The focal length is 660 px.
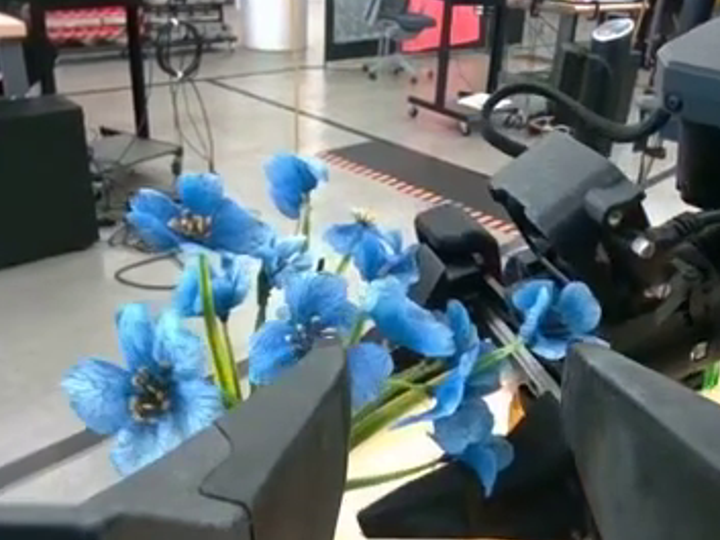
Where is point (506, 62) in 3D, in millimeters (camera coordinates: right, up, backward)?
(1142, 1616, -5019)

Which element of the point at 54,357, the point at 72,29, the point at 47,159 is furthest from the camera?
the point at 72,29

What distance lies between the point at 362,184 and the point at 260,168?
0.579 metres

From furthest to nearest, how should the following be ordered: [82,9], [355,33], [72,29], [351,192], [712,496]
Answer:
1. [355,33]
2. [72,29]
3. [351,192]
4. [82,9]
5. [712,496]

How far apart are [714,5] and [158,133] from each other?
133.15 inches

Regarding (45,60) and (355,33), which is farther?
(355,33)

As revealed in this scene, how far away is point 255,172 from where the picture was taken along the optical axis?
3551 mm

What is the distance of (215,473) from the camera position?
2.55 inches

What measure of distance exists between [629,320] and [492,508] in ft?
0.255

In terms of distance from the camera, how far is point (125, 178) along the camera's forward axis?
131.29 inches

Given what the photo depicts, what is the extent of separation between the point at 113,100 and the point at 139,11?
1.182 metres

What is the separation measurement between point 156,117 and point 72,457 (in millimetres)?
2856

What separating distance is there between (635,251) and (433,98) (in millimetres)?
4784

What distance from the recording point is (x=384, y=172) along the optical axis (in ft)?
11.951

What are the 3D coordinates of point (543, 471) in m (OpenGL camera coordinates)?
(0.057, -0.063, -0.203)

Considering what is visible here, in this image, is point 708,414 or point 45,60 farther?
point 45,60

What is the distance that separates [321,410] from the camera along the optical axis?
83 mm

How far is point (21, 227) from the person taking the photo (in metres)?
2.486

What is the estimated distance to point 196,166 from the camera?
11.732ft

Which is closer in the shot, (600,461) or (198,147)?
(600,461)

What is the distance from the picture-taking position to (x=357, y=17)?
572.6 centimetres

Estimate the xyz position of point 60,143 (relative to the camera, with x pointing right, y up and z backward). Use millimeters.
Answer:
(-1083, 461, -2446)

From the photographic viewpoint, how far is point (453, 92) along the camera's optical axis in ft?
15.978
